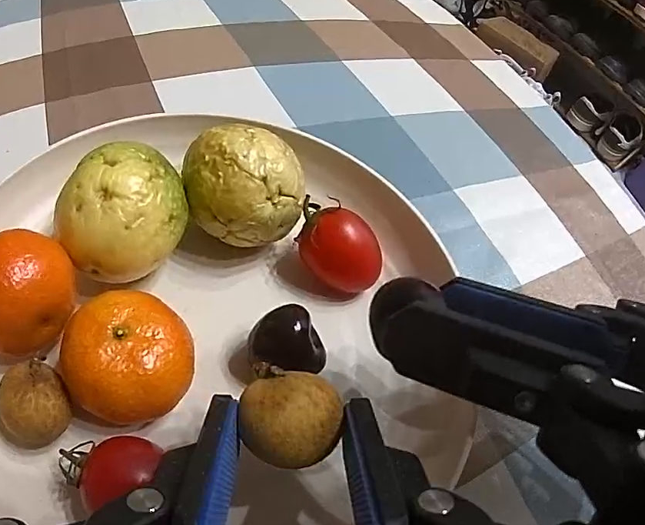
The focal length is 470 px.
Prompt: Camera distance of the spot at pixel column 184, row 292 (cm)? Roughly is fine. Leave out the unit.
Response: 20

Prompt: What's the camera depth reading for the spot at pixel column 507, row 21 (cm)? Roughly is fine. Leave out the unit.
Response: 149

Prompt: Give me the range from the camera to the spot at pixel column 238, row 243. [cm] Roughly is fine. Leave out the unit.
Response: 20

Prompt: From this vantage point, how far off is the spot at pixel column 520, row 178 (cm)? Roughly is fine. Leave out the unit.
Response: 31

Prompt: At what distance from the camera does the spot at pixel column 346, row 245 appear (cm)? Roughly is fine. Leave out the unit.
Response: 20

Prompt: For this image, is the spot at pixel column 137, row 154 less than 7.8 cm away from the camera? (Y/N)
Response: N.

